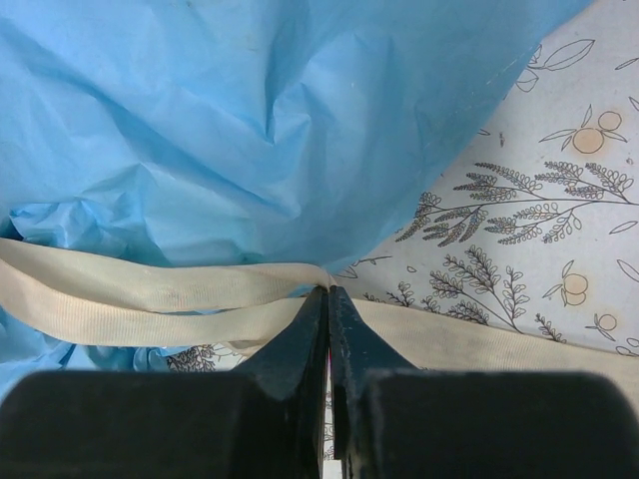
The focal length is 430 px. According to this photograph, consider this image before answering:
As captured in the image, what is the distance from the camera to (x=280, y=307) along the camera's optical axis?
0.156m

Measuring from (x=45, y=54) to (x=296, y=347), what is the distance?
113 millimetres

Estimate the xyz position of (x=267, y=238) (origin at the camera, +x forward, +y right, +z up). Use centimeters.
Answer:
(13.8, -1.7, 0.0)

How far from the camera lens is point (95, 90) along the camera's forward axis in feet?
0.425

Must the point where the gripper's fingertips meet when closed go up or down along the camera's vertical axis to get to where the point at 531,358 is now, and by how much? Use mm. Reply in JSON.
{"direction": "down", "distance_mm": 32}

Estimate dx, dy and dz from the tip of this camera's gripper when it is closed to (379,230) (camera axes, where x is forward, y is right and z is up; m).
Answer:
(0.017, 0.020, 0.024)

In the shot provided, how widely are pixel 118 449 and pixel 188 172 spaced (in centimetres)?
10.7

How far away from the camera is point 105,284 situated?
15.4 cm

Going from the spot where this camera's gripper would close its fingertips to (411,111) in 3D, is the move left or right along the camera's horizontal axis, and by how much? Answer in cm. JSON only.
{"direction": "right", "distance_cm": 3.1}

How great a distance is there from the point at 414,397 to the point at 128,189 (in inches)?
4.94

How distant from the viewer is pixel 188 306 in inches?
6.04

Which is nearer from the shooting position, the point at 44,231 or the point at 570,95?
the point at 44,231

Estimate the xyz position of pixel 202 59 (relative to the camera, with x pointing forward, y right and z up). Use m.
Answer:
(0.126, -0.034, 0.052)

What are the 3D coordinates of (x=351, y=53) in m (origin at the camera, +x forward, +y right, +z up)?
(0.142, 0.011, 0.061)

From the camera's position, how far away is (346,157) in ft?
0.470

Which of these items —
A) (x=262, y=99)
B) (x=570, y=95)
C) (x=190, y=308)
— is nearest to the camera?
(x=262, y=99)

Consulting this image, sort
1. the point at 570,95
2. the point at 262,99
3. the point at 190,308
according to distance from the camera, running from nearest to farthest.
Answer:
the point at 262,99 → the point at 190,308 → the point at 570,95

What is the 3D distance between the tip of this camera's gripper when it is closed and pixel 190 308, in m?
0.050

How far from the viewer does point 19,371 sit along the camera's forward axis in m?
0.176

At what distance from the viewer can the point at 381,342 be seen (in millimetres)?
94

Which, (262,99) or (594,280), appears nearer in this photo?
(262,99)

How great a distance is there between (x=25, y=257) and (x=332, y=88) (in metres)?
0.125

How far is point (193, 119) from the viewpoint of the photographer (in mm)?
134

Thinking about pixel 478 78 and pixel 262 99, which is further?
pixel 478 78

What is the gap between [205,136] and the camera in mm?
135

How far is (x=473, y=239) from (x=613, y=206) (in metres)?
0.057

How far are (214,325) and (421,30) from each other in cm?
12.8
